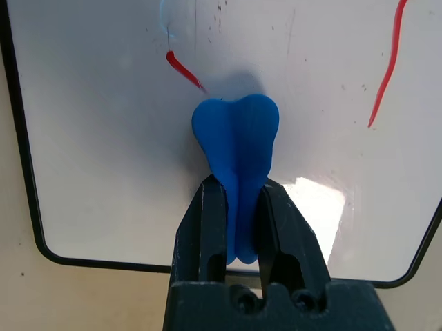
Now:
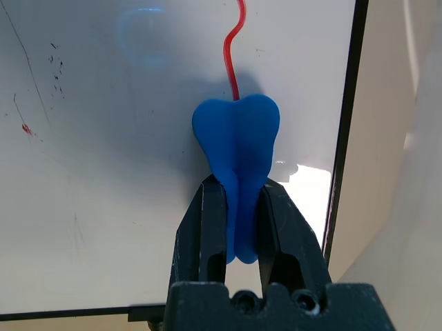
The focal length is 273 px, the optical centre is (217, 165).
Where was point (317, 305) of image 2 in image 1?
on the gripper
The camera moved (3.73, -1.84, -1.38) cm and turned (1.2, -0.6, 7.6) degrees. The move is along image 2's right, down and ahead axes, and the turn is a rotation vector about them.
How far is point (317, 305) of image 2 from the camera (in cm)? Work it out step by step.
In image 1: it moves with the camera, so can't triangulate
Depth ≈ 6.2 cm
